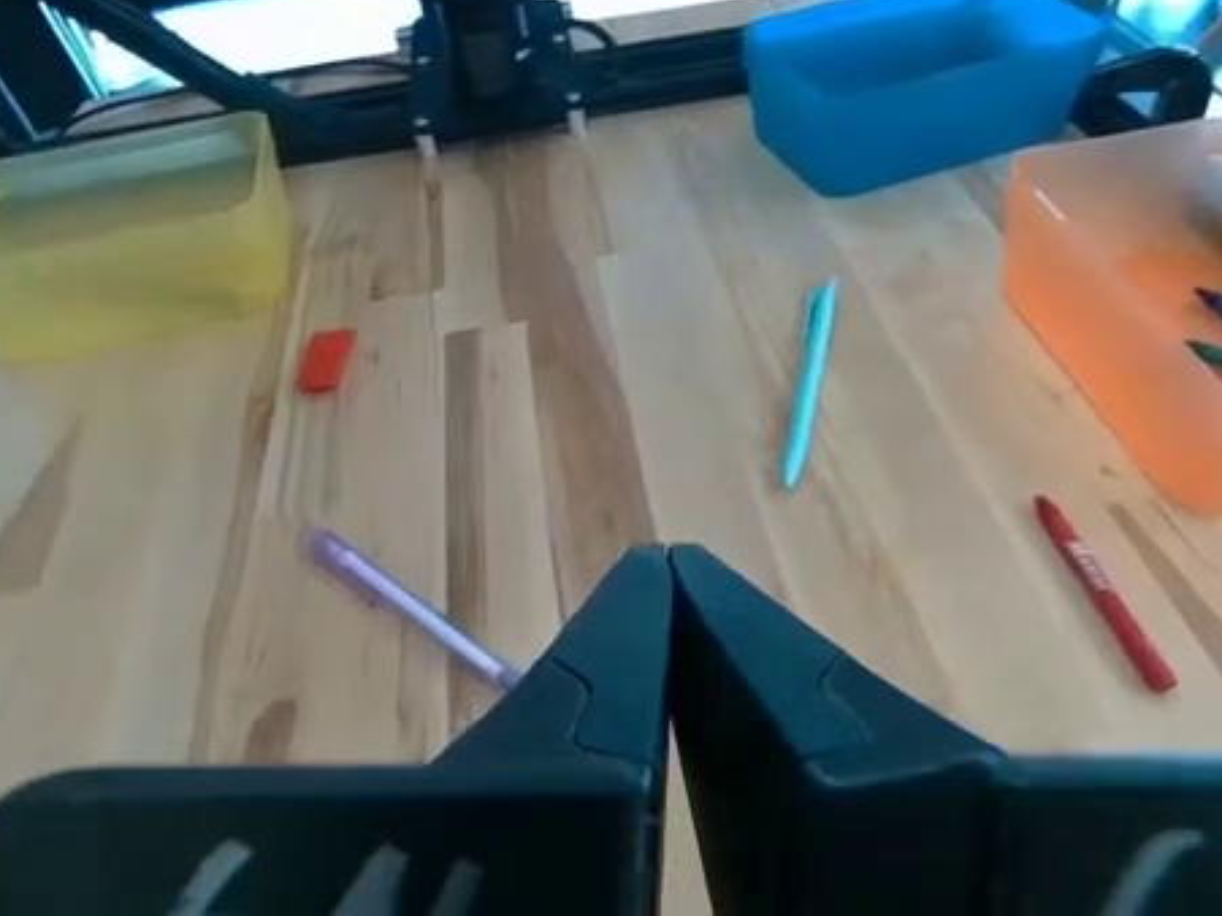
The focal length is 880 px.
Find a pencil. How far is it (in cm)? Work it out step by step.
Position in the image: (1082, 565)
Edge pixels: (1035, 498), (1167, 690)
Size in pixels = sqrt((1167 - 1035)^2 + (690 - 498)^2) = 233 px
Actual size ≈ 8.4 cm
Depth = focal length * actual size / size in pixels = 880 * 8.4 / 233 = 31.7 cm
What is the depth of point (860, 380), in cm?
41.6
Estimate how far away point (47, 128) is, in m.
0.628
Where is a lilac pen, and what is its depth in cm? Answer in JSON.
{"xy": [337, 554], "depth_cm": 37.1}
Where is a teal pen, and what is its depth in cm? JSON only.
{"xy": [819, 323], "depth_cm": 43.8}
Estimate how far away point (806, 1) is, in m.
0.748
